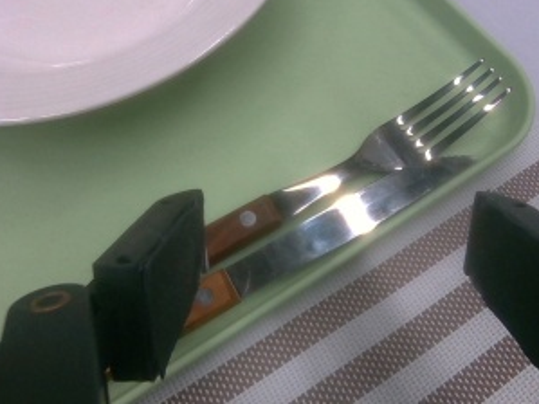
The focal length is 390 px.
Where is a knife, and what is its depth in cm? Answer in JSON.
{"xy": [361, 210], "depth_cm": 15.2}
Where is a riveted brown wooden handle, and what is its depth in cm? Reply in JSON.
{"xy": [255, 219], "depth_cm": 14.6}
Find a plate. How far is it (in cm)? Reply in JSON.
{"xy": [47, 44], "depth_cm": 18.8}
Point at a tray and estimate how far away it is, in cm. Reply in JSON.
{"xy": [357, 38], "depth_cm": 19.4}
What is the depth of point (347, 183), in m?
0.160
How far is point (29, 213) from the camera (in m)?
0.156
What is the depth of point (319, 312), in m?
0.140
